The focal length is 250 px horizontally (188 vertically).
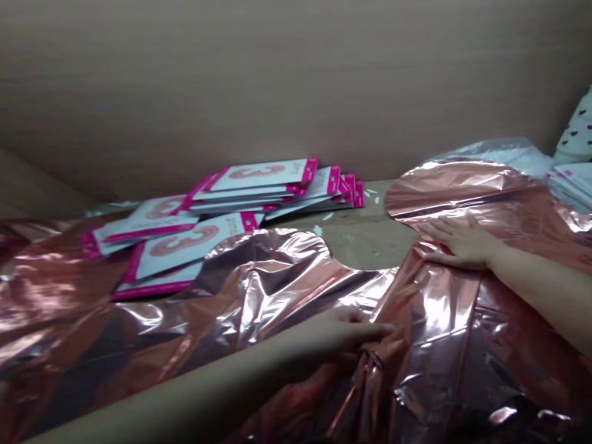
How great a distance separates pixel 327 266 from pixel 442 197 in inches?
11.45

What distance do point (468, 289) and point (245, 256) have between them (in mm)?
345

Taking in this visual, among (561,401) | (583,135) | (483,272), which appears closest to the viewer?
(561,401)

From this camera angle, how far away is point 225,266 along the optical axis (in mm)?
447

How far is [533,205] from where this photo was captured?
345 mm

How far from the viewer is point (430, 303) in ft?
0.88

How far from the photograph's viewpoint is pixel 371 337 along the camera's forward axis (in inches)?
8.79

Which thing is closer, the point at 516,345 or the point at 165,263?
the point at 516,345

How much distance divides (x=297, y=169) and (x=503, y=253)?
43.9 cm

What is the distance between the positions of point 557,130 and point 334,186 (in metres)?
0.53

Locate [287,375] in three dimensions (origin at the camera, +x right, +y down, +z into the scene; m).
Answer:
(-0.008, 0.156, 0.196)

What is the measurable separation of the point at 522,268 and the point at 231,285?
39.7cm

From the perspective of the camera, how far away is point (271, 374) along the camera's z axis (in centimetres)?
19.0

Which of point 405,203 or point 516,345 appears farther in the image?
point 405,203

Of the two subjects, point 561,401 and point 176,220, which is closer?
point 561,401

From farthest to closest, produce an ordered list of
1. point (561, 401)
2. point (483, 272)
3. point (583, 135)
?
point (583, 135)
point (483, 272)
point (561, 401)

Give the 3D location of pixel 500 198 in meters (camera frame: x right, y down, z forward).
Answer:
(0.380, -0.072, 0.386)

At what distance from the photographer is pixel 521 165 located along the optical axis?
395mm

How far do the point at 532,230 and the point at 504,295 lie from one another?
0.19 m

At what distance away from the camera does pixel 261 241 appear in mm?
457

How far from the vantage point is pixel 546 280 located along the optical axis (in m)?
0.17

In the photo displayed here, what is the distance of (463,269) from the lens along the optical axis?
298 mm

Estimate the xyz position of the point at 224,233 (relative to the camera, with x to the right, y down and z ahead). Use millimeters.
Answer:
(-108, 28, 507)
